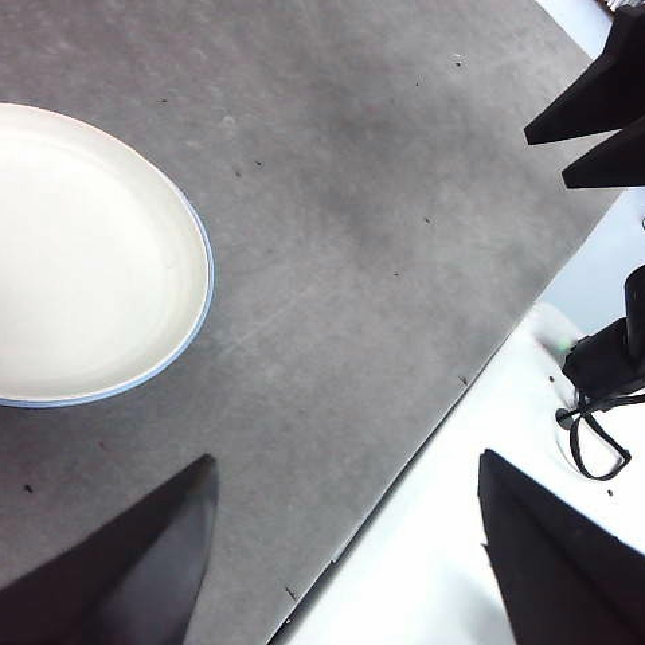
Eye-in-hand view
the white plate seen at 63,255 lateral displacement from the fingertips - left: 17.4 cm
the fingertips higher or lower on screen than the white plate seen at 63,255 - lower
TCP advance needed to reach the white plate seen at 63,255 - 25.7 cm
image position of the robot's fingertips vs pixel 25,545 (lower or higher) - higher
